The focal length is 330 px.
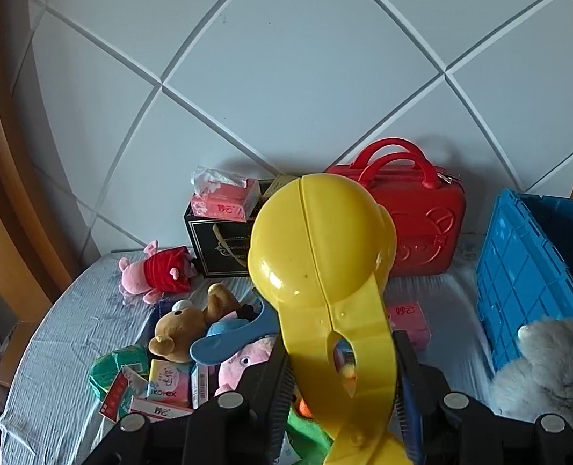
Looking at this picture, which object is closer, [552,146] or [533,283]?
[533,283]

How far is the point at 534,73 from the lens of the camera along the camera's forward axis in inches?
20.87

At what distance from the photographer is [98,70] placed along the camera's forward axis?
59.6 cm

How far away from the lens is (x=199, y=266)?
0.759 meters

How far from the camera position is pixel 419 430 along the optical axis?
2.55 inches

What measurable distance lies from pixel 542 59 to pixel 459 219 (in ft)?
1.475

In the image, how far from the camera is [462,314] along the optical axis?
610 millimetres

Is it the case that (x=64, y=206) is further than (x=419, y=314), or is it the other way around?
(x=64, y=206)

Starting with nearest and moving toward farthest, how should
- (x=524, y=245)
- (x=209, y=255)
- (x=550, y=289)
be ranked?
(x=550, y=289) < (x=524, y=245) < (x=209, y=255)

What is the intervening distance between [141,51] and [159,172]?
0.296 metres

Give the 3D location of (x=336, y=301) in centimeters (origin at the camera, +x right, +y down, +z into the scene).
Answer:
(1.5, 2.1, 10.0)

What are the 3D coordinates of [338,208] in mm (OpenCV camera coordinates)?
(17, -8, 108)

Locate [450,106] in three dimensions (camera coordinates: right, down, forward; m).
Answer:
(0.345, -0.283, 0.618)

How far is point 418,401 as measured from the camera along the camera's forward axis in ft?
0.237

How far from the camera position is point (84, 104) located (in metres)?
0.644

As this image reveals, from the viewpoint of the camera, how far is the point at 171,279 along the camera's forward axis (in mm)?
693

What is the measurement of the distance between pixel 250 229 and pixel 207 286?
0.610ft

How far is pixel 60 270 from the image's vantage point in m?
0.825

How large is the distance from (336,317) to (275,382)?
2.8cm

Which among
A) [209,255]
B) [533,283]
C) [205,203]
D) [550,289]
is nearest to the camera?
[550,289]

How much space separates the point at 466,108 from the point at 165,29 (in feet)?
2.173

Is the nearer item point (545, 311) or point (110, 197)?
point (545, 311)

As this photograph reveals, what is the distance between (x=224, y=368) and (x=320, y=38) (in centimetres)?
59.8
